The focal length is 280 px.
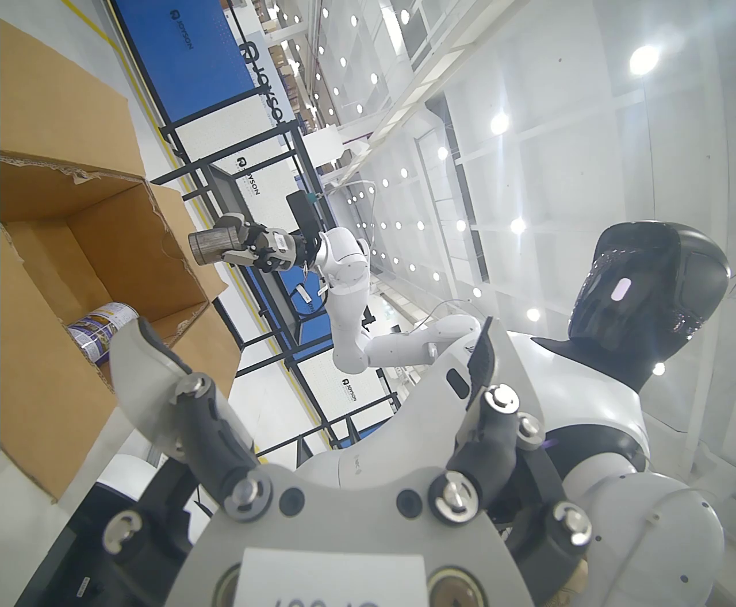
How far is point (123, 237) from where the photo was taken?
450mm

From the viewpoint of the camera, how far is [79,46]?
164.3 cm

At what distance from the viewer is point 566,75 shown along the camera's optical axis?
379.2 cm

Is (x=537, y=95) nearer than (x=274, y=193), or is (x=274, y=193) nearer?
(x=274, y=193)

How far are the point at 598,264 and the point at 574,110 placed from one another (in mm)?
5488

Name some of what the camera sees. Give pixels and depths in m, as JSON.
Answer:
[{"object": "glossy black oval head visor", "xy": [632, 288], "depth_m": 0.388}]

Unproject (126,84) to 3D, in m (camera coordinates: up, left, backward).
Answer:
(2.007, 2.015, -2.239)

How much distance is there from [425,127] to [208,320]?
674.1 cm

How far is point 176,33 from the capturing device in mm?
2356

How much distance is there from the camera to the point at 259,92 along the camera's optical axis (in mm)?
2610

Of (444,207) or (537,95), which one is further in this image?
(444,207)

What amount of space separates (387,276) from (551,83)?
490.0 centimetres

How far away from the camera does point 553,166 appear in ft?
14.199

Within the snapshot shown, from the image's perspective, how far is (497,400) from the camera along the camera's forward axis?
0.259 feet

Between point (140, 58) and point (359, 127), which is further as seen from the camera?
point (359, 127)

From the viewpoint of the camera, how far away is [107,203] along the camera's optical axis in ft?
1.413

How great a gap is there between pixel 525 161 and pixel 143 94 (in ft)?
17.856

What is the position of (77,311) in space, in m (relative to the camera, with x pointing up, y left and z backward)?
(-0.004, 0.416, -0.393)
